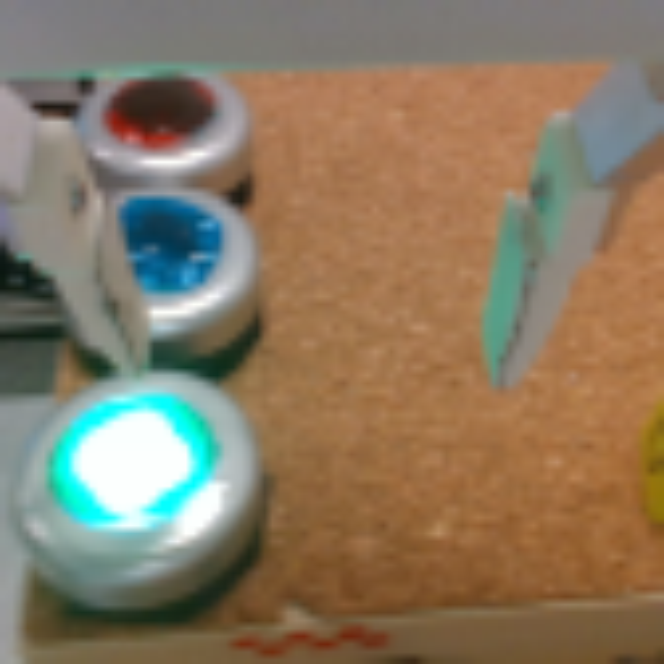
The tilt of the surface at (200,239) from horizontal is 16°.
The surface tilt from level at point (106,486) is 3°.
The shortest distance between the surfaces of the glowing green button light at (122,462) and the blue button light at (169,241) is 4 centimeters.
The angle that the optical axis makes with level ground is 52°.
